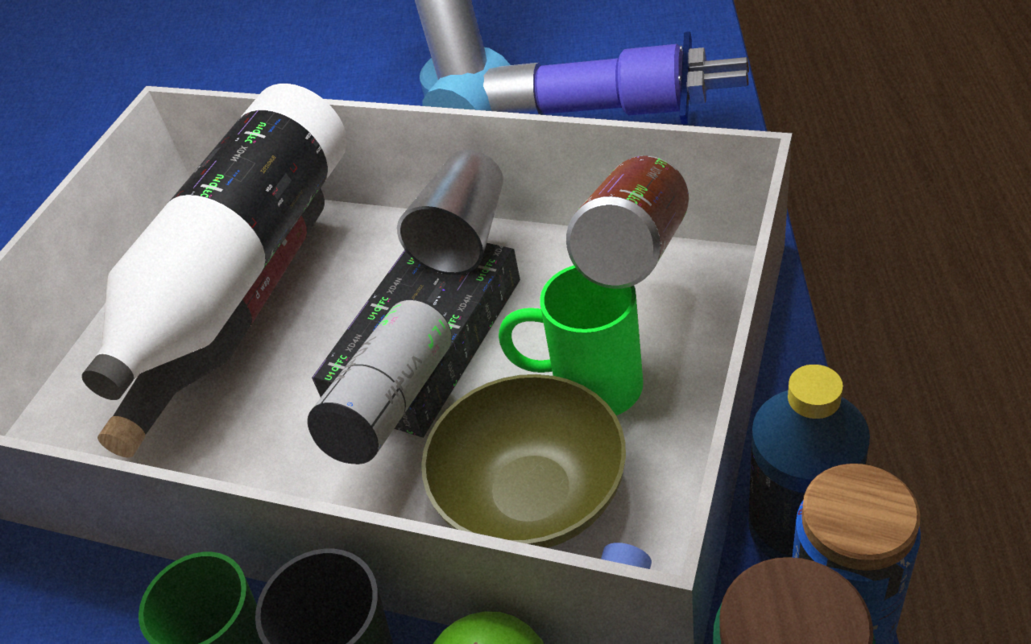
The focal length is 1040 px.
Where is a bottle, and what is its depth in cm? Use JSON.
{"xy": [215, 236], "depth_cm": 76.5}
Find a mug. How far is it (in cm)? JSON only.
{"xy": [585, 350], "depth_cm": 73.3}
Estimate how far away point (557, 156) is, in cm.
88.6
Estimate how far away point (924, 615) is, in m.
1.511
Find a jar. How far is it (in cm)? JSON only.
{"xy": [863, 536], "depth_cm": 54.9}
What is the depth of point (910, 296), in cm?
192.4
